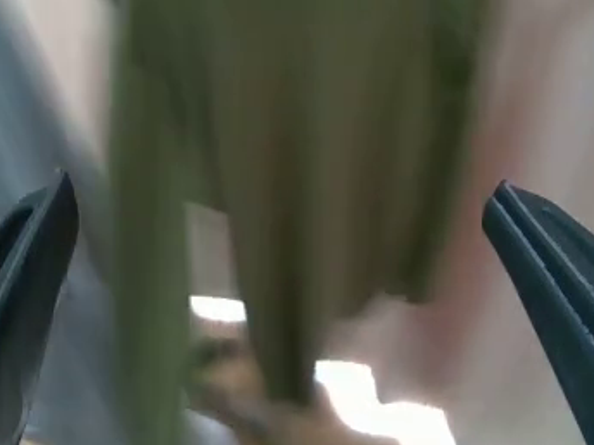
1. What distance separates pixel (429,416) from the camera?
Roughly 939 millimetres.
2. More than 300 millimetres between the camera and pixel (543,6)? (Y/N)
Y.
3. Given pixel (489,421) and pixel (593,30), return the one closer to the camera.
Pixel (593,30).
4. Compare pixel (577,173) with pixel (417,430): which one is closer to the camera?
Pixel (577,173).
